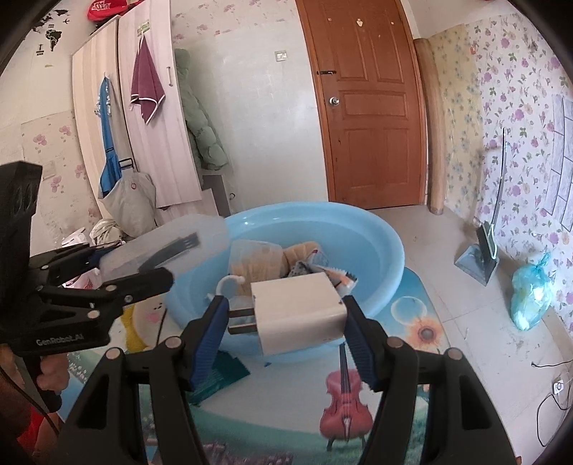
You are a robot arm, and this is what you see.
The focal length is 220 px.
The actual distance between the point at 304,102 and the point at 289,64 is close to 31.7 cm.
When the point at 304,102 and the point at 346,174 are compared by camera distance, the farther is the point at 346,174.
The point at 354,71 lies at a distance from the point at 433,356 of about 172.7 cm.
